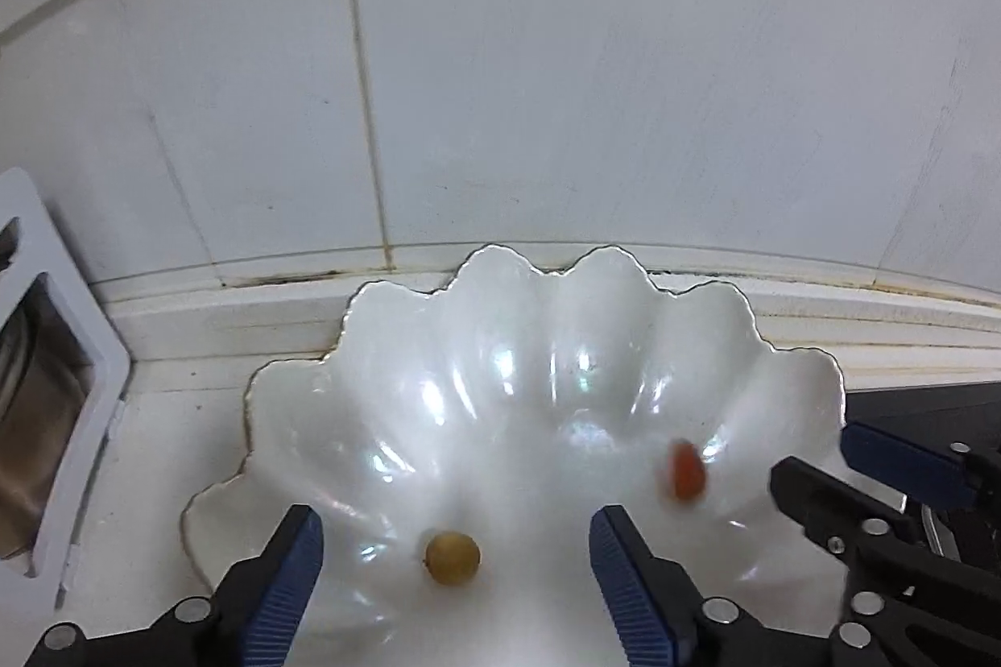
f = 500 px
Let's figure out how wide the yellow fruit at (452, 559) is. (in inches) My estimate is 0.9in.
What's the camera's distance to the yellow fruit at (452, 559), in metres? Its depth is about 0.190m.
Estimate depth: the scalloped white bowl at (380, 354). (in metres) Depth: 0.216m.
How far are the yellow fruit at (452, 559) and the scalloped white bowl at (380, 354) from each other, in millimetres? ~93mm
